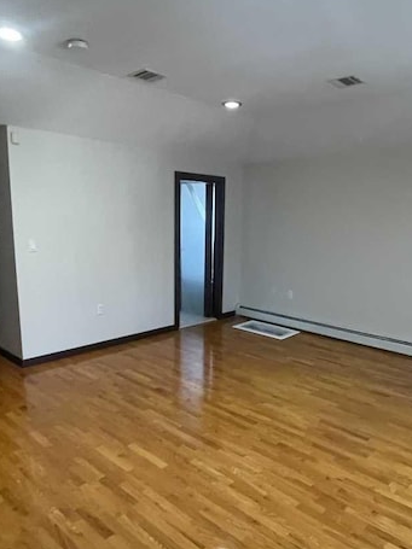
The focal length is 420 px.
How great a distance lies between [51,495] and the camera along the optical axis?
2314mm

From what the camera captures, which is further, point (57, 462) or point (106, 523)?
point (57, 462)

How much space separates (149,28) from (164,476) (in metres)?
2.58

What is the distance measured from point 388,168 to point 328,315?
76.1 inches

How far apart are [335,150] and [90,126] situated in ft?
9.08

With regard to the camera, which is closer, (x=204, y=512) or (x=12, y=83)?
(x=204, y=512)

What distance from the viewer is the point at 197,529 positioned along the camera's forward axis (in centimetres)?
203

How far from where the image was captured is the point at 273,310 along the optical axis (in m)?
5.98

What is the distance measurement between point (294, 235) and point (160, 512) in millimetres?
4172

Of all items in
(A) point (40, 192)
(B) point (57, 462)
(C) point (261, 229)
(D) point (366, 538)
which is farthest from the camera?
(C) point (261, 229)

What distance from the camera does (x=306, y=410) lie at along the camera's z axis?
331 centimetres

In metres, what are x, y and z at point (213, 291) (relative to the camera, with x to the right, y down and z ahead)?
(0.14, 0.27, 6.13)

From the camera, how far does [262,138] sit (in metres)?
5.10

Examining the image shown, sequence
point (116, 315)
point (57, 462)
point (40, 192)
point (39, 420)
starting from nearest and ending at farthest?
point (57, 462) < point (39, 420) < point (40, 192) < point (116, 315)

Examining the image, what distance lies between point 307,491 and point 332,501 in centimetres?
15

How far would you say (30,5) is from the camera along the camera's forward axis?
226 cm

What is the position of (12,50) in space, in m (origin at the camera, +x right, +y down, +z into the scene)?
(-1.27, -1.49, 2.98)

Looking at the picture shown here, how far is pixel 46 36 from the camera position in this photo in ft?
8.79

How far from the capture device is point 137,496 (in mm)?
2282

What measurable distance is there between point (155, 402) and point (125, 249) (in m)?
2.07

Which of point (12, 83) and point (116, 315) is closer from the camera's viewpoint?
point (12, 83)

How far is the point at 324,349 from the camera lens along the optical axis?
16.0 feet

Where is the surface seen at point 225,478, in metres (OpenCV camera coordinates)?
(0.13, 1.23, 2.43)
